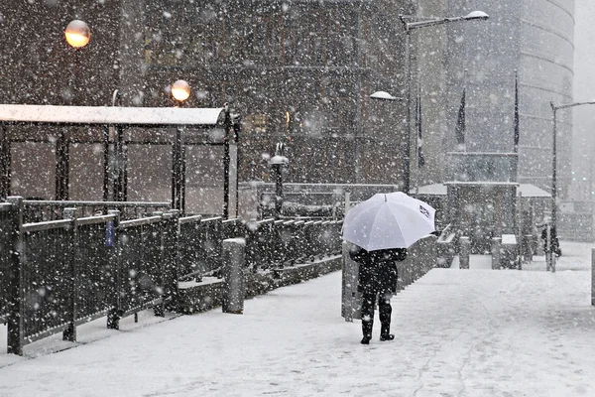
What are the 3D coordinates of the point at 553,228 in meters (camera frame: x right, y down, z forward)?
(12.90, 1.52, 50.44)

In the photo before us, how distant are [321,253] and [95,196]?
5.79 meters

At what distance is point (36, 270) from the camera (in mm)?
9273

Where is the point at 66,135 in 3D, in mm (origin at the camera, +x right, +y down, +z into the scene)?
(-6425, -1755, 27938)

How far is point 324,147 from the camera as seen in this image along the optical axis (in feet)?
194

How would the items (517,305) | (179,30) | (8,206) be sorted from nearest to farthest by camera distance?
(8,206) < (517,305) < (179,30)

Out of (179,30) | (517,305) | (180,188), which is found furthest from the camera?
(179,30)

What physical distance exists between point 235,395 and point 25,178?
642 inches

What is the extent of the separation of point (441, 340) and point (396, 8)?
189 feet

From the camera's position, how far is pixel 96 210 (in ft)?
68.3

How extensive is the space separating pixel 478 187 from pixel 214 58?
19.8 meters

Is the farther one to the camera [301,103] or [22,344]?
[301,103]

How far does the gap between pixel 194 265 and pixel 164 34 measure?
4631 centimetres

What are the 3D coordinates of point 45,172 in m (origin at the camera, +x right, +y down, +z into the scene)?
(-5.81, -0.61, 23.09)

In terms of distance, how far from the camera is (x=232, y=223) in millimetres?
17062

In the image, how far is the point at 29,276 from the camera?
9109mm

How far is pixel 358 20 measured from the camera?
5891 cm

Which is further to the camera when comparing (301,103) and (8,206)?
(301,103)

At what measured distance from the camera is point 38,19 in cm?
2764

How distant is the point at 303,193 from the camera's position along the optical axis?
161ft

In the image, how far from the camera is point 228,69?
5894 centimetres

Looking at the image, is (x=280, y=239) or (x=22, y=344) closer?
(x=22, y=344)

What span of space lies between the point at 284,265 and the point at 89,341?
419 inches
